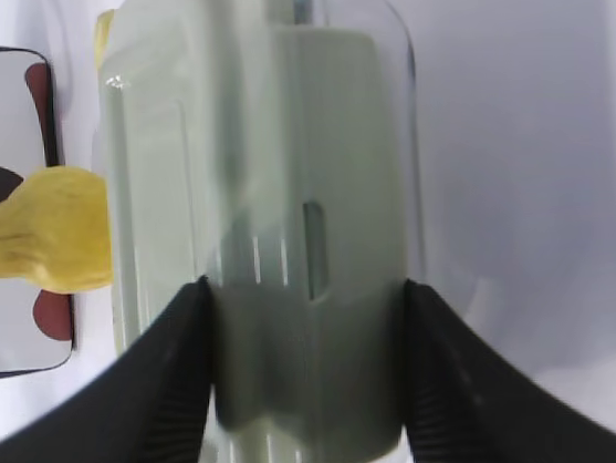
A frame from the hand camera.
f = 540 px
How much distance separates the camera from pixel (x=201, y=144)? About 0.111 metres from the camera.
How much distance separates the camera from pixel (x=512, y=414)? About 0.071 metres from the camera.
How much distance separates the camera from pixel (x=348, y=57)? About 0.100 metres from the camera.
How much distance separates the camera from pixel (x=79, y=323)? About 0.408 metres from the camera.
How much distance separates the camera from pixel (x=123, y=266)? About 0.168 metres from the camera.
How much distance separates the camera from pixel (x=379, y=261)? About 0.104 metres from the camera.
